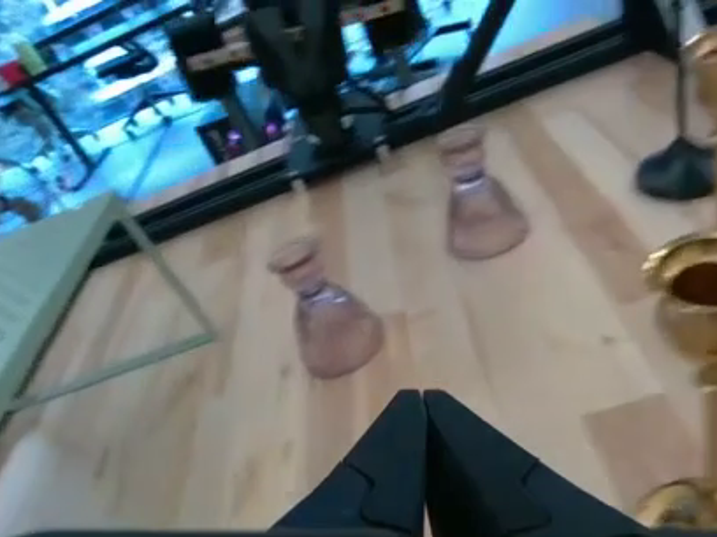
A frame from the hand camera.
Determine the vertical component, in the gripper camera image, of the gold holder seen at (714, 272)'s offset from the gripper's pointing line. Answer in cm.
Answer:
up by 1.4
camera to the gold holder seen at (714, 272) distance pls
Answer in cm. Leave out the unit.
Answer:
15.8
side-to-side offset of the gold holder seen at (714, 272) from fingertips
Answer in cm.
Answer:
right by 8.5
